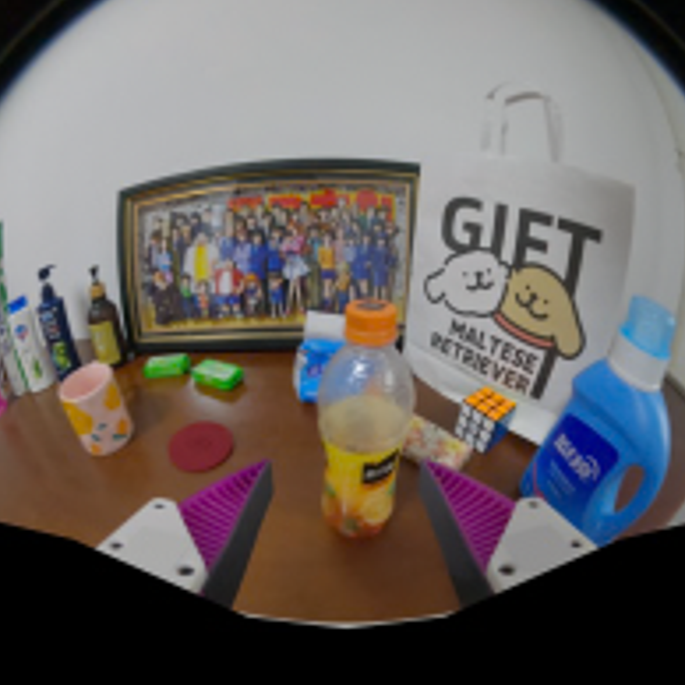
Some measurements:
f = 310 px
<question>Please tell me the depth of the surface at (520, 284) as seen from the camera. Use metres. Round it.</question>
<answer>0.32 m.</answer>
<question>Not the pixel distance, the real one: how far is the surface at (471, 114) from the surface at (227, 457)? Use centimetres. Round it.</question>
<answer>79 cm.</answer>
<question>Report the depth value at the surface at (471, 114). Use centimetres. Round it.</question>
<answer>50 cm.</answer>
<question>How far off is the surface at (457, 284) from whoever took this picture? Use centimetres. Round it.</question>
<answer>39 cm.</answer>
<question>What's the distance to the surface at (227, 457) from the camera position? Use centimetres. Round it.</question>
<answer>33 cm.</answer>
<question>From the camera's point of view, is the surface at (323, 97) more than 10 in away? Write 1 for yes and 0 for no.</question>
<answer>1</answer>
